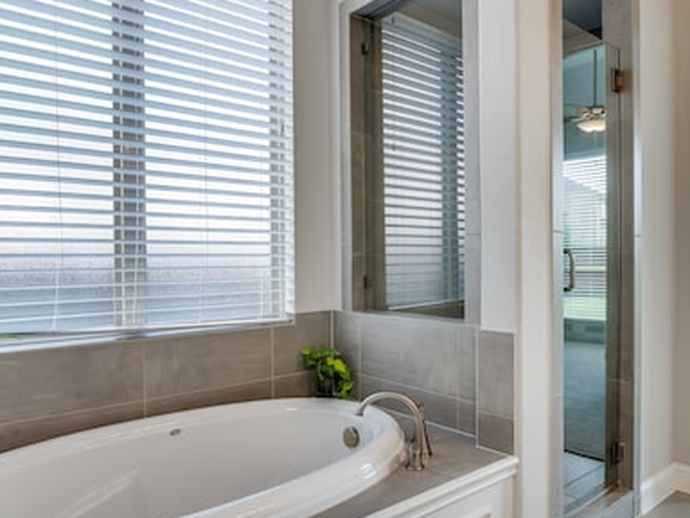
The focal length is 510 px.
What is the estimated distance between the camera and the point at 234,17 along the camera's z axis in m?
2.24

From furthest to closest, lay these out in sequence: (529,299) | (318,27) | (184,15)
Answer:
(318,27)
(184,15)
(529,299)

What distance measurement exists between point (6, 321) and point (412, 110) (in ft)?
5.98

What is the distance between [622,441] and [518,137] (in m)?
1.46

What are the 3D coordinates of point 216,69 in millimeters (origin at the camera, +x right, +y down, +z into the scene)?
(-546, -807, 2198)

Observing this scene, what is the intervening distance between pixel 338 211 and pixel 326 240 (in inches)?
6.0

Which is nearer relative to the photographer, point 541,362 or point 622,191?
point 541,362

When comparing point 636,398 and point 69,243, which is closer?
point 69,243

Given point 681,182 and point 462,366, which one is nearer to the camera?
point 462,366

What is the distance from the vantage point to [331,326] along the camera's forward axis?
251cm

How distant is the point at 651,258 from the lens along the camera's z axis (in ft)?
7.65

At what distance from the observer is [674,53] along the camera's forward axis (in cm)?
248

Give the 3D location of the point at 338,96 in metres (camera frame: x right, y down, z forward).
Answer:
(-0.03, -0.78, 2.47)

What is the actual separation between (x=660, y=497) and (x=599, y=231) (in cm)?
130

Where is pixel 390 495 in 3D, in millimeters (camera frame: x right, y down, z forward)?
(128, 657, 1418)

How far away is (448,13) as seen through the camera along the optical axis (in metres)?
2.13

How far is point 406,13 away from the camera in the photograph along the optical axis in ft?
7.66

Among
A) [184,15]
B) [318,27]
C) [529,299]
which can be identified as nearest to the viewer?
[529,299]

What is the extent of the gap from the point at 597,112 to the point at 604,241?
0.56 m

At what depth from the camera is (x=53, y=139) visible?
1828 millimetres

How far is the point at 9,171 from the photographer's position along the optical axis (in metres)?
1.75

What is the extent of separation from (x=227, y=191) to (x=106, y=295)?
0.65 m

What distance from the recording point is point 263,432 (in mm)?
2042
